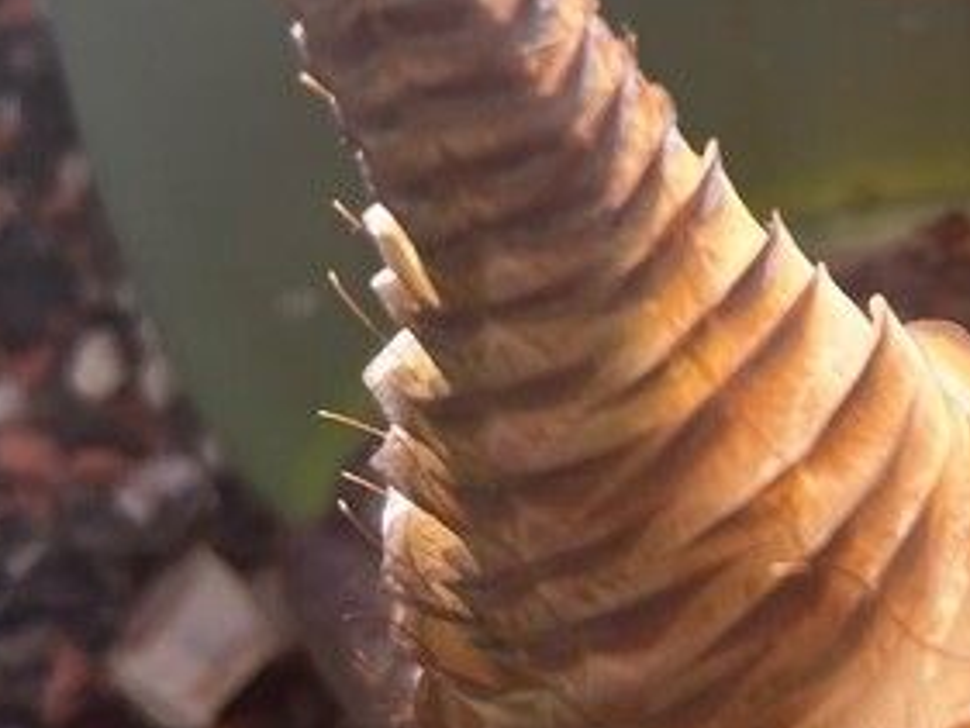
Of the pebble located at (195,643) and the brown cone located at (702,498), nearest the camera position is the brown cone.
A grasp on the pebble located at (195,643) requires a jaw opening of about 0.01 meters.
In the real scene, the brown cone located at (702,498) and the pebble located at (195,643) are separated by 0.14 meters, point to point.
